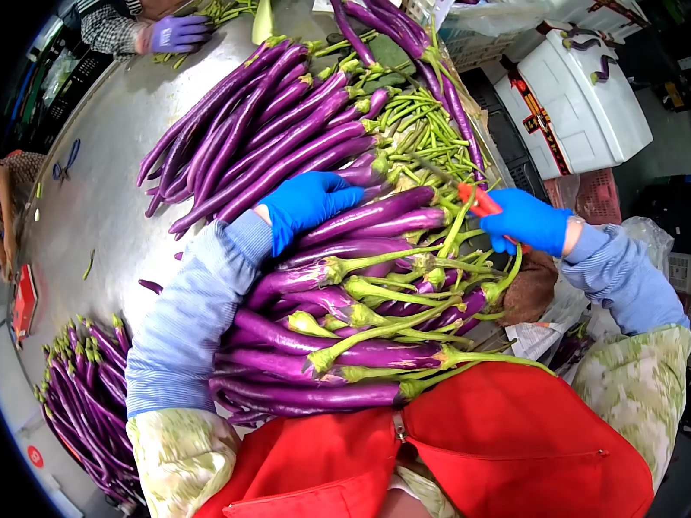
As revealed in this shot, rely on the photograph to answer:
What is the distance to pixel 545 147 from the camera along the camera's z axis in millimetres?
705

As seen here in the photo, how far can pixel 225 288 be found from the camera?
8.78 inches

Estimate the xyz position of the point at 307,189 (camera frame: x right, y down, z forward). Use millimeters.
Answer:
(-39, -71, 265)

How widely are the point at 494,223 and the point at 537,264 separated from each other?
195mm

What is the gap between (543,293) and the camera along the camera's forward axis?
0.360m

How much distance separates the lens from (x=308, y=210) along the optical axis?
0.870 ft

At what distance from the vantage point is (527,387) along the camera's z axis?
7.90 inches

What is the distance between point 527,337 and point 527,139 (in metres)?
0.825

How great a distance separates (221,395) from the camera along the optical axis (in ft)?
1.212

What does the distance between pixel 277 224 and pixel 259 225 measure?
0.017 metres

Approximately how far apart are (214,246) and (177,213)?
0.286 m

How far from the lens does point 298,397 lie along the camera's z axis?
26.7 cm

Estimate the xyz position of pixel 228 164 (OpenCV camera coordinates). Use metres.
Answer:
(-0.187, -0.146, 0.367)

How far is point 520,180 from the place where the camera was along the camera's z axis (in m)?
0.723

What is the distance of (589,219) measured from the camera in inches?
49.22

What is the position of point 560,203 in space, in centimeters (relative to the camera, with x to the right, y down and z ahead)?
(99.8, -26.6, 92.2)

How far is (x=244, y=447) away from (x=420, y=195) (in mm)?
345

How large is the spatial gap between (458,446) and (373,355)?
10.5 centimetres
